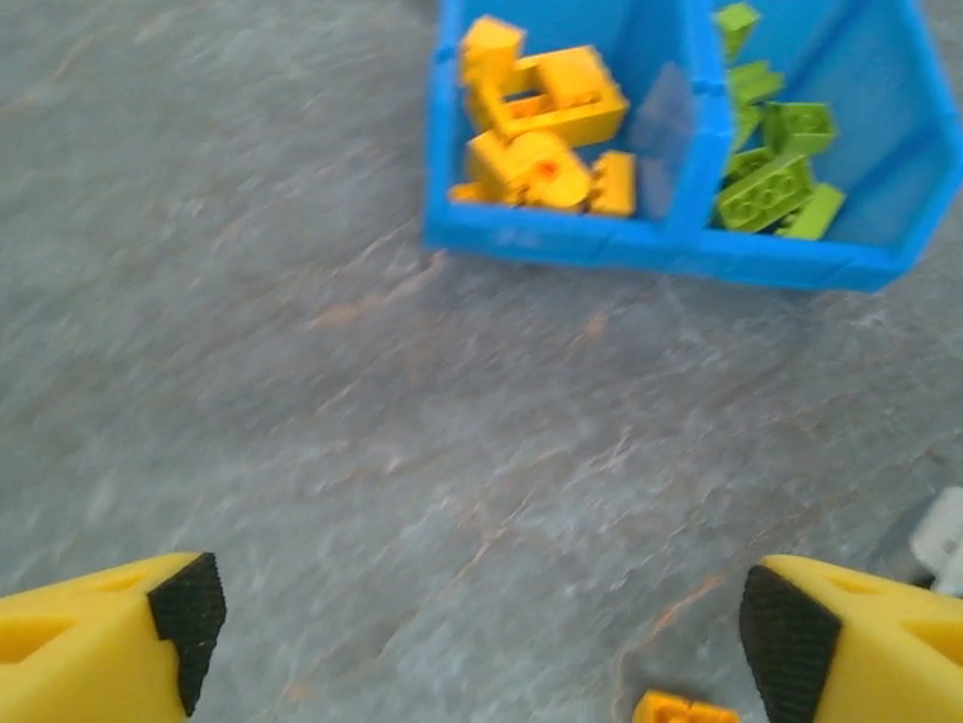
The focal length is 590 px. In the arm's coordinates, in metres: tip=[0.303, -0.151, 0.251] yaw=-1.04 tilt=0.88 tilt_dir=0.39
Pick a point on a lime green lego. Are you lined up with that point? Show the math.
Lime green lego: pixel (760, 199)
Where the gripper would land if lowered straight down: (415, 612)
Gap right in the image ≈ 0.224 m
Gap up in the image ≈ 0.257 m
Image right, in the arm's axes = (cos(yaw), sin(yaw)) = (cos(-1.04), sin(-1.04)) = (0.506, -0.862)
Image up, in the arm's axes = (-sin(yaw), cos(yaw)) = (0.862, 0.506)
Move = gap right × image right + gap up × image up = 0.224 × (0.506, -0.862) + 0.257 × (0.862, 0.506) = (0.335, -0.063) m
Target = tip + move = (0.303, -0.151) + (0.335, -0.063) = (0.638, -0.214) m
Length of the move = √(0.335² + (-0.063)²) = 0.341 m
Lined up (within 0.02 m)? 0.341 ≥ 0.02, so no
